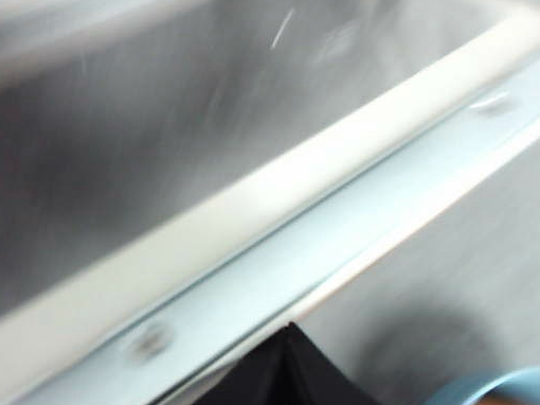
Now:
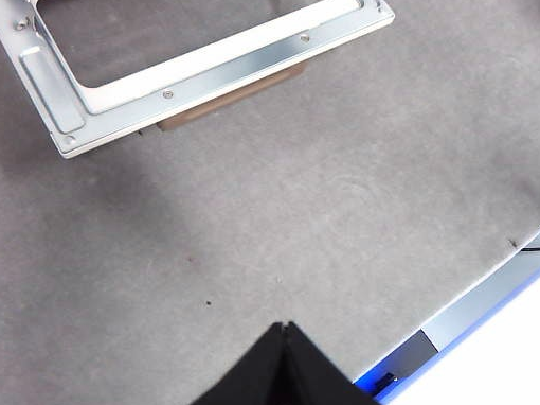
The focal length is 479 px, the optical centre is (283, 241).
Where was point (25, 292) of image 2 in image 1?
out of view
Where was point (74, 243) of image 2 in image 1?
out of view
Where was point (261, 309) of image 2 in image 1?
out of view
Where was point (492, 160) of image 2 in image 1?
out of view
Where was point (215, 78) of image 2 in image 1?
hidden
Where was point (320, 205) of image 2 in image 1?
out of view
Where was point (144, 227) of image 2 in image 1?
out of view
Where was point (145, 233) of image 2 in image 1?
out of view
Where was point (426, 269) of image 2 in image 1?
out of view
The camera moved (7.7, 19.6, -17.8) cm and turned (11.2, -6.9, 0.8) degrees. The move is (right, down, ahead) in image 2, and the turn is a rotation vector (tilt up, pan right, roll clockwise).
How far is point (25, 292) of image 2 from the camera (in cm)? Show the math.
Match in image 1: out of view, so can't triangulate
Estimated depth ≈ 34.1 cm
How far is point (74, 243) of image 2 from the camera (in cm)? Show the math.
Match in image 1: out of view, so can't triangulate
Estimated depth ≈ 35.7 cm
